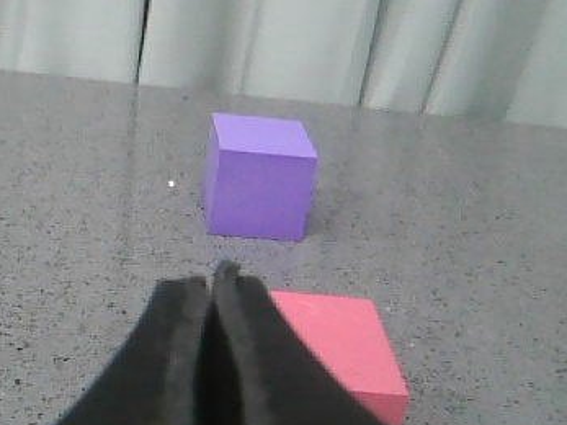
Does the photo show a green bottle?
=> no
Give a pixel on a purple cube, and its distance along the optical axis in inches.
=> (258,177), 19 in
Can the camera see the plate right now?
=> no
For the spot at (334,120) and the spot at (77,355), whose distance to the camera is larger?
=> the spot at (334,120)
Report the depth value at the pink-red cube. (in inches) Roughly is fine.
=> 13 in
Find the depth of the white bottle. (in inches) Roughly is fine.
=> This photo doesn't show any white bottle.
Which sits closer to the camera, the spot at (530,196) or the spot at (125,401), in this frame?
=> the spot at (125,401)
